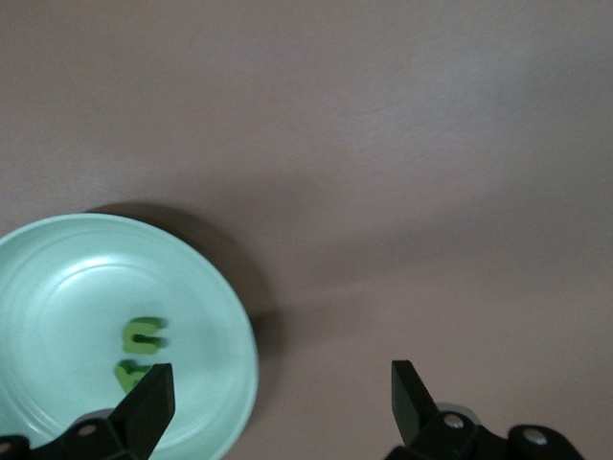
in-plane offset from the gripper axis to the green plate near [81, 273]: 14.2 cm to the left and 2.1 cm up
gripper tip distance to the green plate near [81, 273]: 16.9 cm
